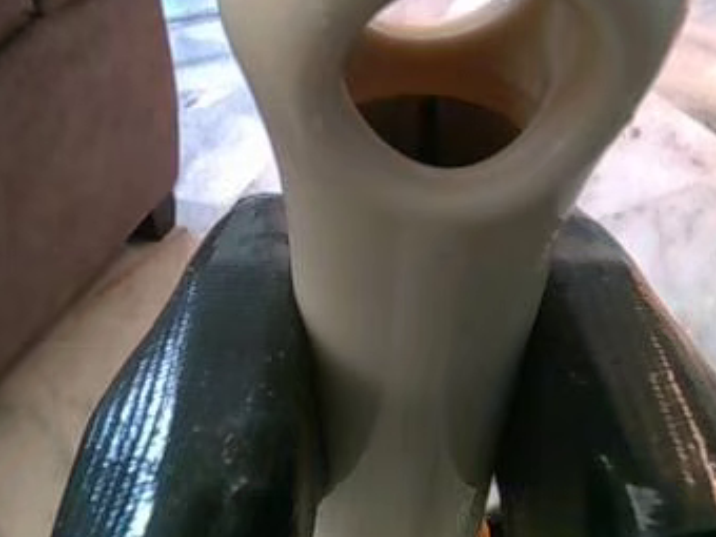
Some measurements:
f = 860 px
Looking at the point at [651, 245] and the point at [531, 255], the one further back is the point at [651, 245].
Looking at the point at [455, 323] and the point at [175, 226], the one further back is the point at [175, 226].
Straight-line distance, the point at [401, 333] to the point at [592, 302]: 20 millimetres.
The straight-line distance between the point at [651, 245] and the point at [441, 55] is 1197 millimetres.
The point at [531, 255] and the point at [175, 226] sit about 1320 millimetres from each other.
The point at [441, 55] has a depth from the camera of 63 millimetres.
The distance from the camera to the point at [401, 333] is 68 millimetres.
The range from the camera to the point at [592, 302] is 77 millimetres.
